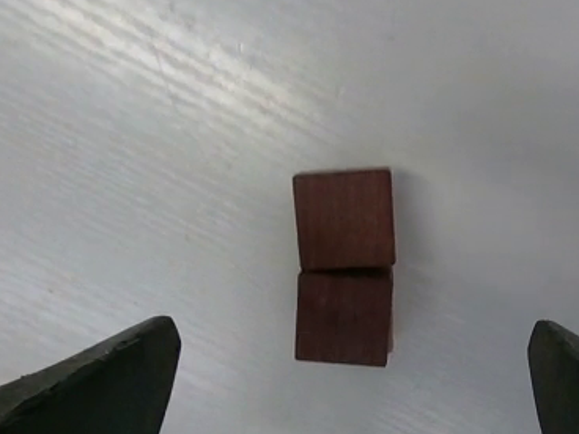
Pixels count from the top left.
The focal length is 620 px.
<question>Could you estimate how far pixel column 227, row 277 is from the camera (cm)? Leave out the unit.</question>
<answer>22.7</answer>
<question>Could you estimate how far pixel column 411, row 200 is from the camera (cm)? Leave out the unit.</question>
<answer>21.3</answer>
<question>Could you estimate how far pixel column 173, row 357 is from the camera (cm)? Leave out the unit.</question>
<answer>15.1</answer>
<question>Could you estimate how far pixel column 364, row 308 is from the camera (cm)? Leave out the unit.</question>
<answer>19.0</answer>
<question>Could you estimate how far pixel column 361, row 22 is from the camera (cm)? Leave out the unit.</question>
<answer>20.7</answer>
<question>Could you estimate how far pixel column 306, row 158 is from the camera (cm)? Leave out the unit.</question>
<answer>21.6</answer>
